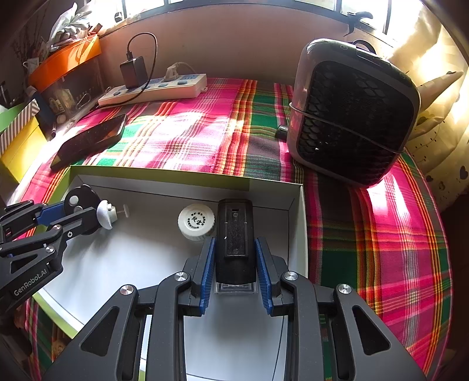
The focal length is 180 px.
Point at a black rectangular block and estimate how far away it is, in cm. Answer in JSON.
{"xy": [234, 234], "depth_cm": 11.0}
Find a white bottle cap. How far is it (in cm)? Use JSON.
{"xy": [196, 221], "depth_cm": 12.3}
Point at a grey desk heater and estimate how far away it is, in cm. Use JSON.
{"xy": [351, 117], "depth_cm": 11.0}
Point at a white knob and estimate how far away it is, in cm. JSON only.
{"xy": [106, 215], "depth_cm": 12.2}
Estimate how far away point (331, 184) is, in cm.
16.7
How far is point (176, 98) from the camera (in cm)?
28.3
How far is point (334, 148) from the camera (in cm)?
13.8
